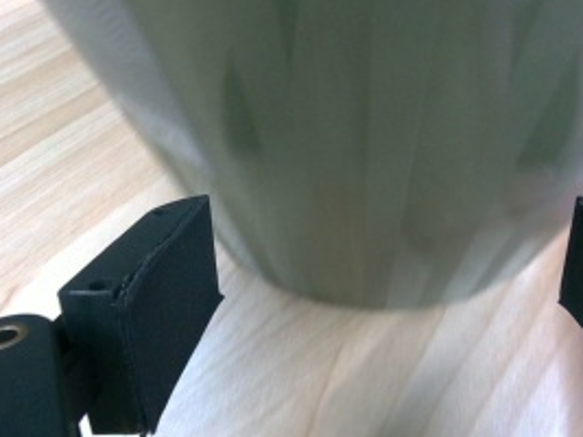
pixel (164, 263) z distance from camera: 77 mm
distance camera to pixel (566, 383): 131 mm
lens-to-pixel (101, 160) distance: 202 mm
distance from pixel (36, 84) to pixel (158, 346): 201 mm
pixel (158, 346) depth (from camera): 75 mm
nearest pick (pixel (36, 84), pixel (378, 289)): Pixel (378, 289)
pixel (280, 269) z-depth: 152 mm
